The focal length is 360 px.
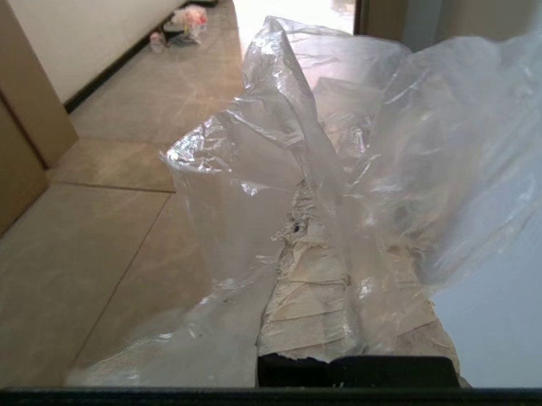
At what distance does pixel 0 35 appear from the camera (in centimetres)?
105.6

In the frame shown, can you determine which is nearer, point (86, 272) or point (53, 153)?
point (86, 272)

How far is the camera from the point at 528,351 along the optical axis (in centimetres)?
30.1

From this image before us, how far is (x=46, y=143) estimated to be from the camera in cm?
122.5

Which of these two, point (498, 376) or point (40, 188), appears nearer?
point (498, 376)

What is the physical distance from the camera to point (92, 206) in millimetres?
1135

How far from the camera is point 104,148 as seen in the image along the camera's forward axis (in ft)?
4.443

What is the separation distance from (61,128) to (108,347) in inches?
32.79

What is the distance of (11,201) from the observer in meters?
1.086

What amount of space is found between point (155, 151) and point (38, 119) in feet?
1.142

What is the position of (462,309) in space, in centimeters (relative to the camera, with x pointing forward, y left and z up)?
(45.2, -24.7, -13.9)

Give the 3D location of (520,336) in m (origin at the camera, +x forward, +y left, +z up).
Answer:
(0.314, -0.228, -0.123)

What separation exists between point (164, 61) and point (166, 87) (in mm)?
298

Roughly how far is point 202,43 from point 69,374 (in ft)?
5.816

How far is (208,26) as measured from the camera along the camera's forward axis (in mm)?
2231

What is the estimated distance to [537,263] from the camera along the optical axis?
11.63 inches

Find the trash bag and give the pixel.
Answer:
(393, 141)

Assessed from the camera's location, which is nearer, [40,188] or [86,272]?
[86,272]
